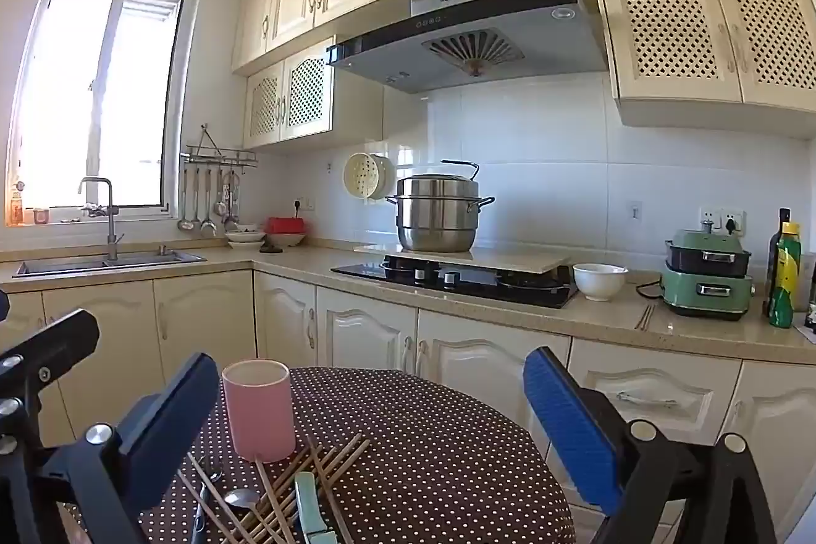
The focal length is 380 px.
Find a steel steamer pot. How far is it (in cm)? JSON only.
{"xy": [438, 208], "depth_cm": 119.4}
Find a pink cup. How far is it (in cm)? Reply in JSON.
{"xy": [257, 386], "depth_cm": 38.8}
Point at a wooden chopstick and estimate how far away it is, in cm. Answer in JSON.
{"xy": [336, 509], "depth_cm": 31.4}
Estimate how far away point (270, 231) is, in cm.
203.3
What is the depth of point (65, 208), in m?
1.37
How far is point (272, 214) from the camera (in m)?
2.23
